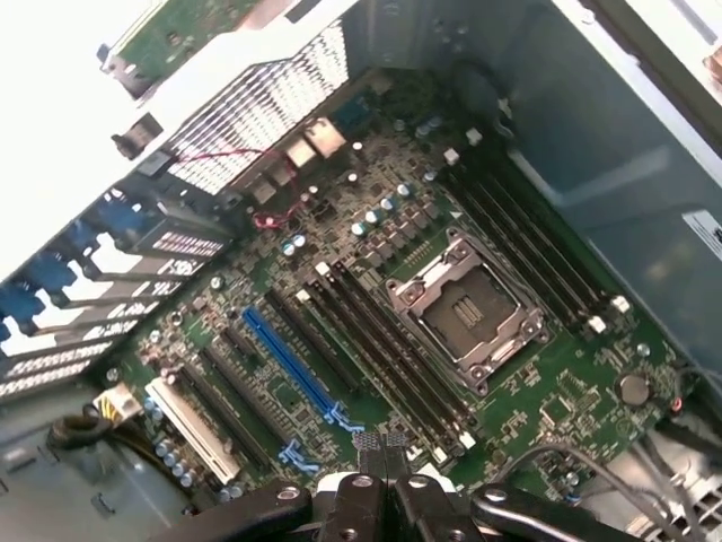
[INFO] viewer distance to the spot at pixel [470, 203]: 31 centimeters
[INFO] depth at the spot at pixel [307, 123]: 28 centimeters
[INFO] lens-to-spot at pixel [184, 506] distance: 31 centimeters
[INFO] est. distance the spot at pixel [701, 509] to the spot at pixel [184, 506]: 36 centimeters
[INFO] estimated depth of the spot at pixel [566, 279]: 31 centimeters
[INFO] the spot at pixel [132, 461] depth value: 30 centimeters
